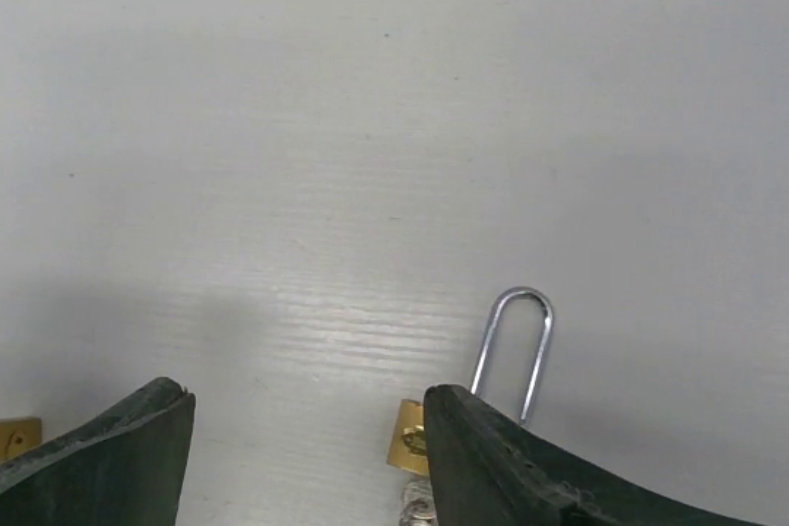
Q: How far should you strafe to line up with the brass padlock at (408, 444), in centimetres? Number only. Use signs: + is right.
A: 3.8
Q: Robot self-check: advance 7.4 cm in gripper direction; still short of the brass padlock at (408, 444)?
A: nope
